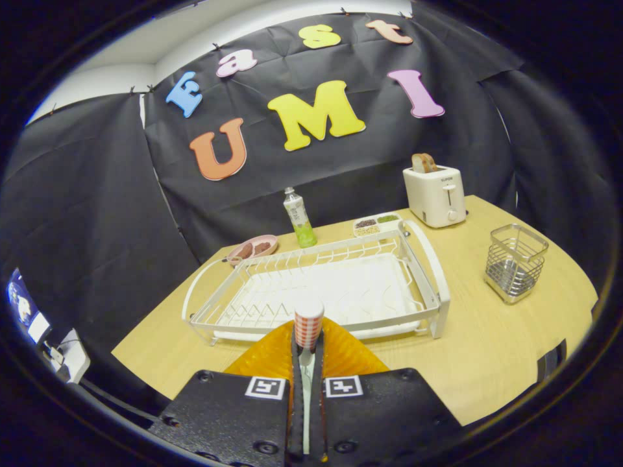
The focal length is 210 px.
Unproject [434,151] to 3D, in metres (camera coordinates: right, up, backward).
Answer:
(0.479, 0.370, -0.649)

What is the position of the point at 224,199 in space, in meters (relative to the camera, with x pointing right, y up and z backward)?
(-0.394, 0.179, -0.880)

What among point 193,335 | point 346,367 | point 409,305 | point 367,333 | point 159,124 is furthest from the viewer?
point 159,124

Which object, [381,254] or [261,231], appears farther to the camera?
[261,231]

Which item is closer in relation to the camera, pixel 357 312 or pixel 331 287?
pixel 357 312

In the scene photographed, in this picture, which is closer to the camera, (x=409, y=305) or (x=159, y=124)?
(x=409, y=305)

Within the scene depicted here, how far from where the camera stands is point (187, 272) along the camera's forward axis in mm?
929

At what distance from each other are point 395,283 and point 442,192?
30.8 centimetres

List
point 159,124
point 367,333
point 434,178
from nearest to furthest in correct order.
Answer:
point 367,333 < point 434,178 < point 159,124

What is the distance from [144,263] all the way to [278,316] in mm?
781

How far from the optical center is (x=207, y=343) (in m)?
0.31

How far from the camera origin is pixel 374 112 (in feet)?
2.08

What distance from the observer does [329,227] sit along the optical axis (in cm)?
76.9

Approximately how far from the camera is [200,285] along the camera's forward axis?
22.91 inches

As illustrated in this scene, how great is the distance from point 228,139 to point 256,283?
700 mm

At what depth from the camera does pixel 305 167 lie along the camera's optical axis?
769 mm

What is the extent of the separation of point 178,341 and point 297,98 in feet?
3.19

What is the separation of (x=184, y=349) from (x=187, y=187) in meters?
0.87

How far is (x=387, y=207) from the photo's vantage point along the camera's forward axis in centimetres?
77.5

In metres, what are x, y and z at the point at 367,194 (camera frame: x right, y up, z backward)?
(0.215, 0.173, -0.770)

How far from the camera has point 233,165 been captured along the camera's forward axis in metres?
0.81

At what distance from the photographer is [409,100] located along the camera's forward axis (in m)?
0.58

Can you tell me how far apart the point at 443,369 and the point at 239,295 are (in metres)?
0.45
